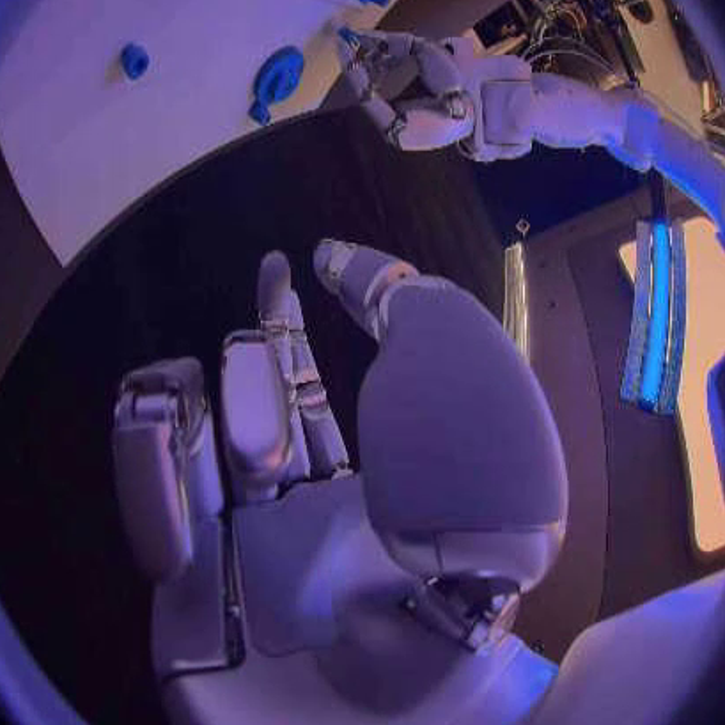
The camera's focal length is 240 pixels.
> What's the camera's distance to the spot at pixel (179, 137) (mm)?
136
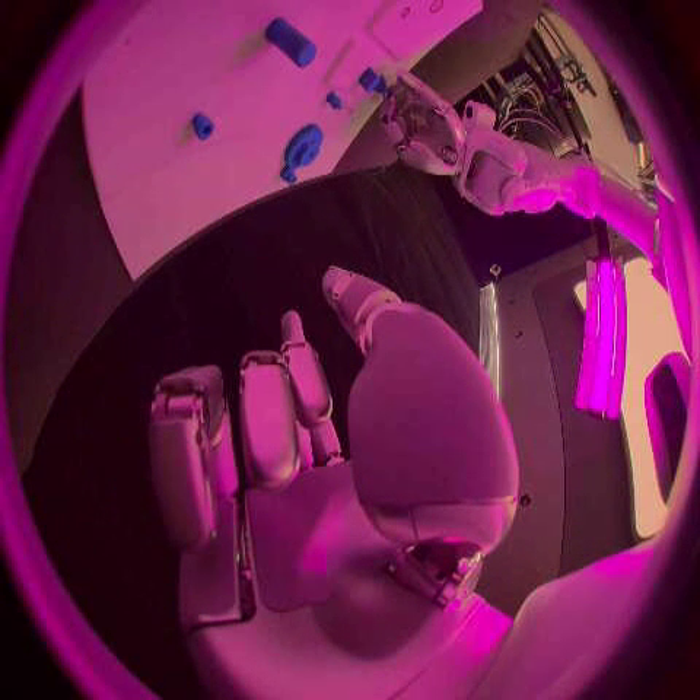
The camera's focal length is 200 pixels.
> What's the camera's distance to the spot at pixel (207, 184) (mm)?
149
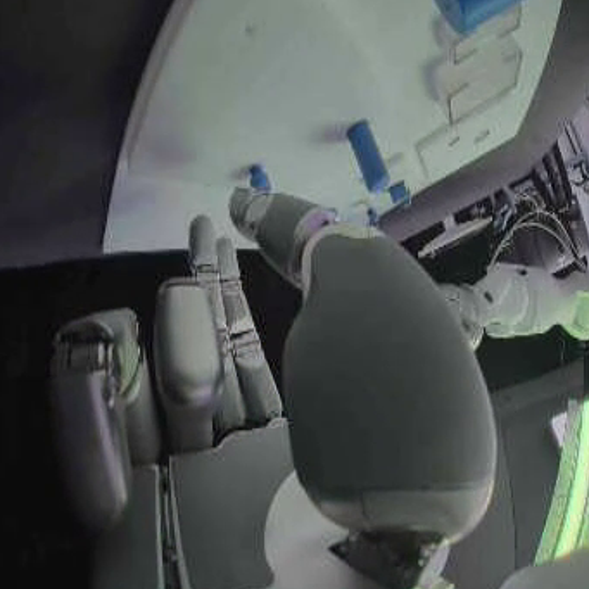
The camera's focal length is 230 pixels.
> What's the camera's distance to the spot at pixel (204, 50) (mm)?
71
